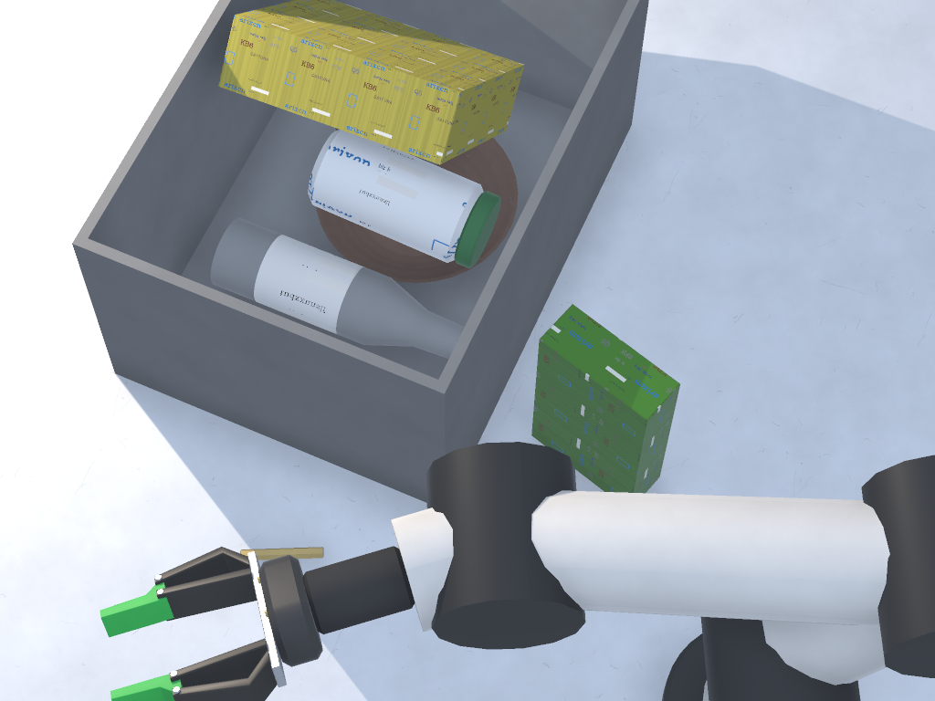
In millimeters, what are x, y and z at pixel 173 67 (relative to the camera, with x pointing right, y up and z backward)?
(-262, 253, -1888)

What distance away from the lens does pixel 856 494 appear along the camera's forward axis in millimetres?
1709

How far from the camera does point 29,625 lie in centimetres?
165.6

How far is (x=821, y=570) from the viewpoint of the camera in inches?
52.54

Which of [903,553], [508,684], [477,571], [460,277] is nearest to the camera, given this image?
[903,553]

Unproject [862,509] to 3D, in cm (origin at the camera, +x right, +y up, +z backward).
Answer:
(25.1, -10.1, -134.6)

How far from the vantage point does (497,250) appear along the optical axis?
5.918 feet

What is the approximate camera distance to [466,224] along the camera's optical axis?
169.0cm

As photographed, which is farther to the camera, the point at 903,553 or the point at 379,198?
the point at 379,198

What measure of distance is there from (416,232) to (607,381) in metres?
0.234

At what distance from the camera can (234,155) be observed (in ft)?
5.920

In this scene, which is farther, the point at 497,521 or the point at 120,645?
the point at 120,645

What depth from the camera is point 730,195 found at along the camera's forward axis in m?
1.832

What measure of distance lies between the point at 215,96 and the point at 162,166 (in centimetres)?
8.9

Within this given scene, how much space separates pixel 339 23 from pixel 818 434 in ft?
1.682

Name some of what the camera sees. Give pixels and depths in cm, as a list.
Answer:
- box (371,77): 160.7 cm

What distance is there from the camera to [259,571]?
1.455 m

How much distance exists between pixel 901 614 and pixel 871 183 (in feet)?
2.060
